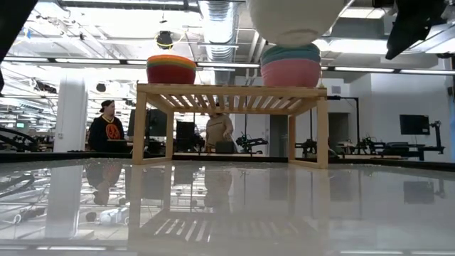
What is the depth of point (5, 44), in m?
0.367
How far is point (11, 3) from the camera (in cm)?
34.5
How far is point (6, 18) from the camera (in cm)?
35.0
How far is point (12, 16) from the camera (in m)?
0.354
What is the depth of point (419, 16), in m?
0.356
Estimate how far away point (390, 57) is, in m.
0.425
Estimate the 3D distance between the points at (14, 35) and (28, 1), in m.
0.060
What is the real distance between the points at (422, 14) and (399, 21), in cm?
2.8
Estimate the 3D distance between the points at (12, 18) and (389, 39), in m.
0.598
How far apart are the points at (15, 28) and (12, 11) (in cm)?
2.6
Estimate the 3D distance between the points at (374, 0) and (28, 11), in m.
0.602
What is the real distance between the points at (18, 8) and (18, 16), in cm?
1.2
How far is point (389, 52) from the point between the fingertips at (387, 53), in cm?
2.6
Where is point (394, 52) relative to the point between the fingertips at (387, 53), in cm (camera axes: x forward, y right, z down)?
1.5, 2.4, -0.7
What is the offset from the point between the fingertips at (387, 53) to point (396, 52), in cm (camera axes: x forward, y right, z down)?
1.4, 2.5, -0.6
